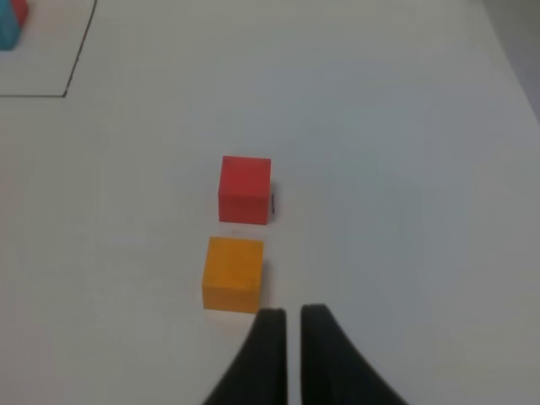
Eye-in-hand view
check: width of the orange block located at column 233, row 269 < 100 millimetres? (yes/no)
Yes

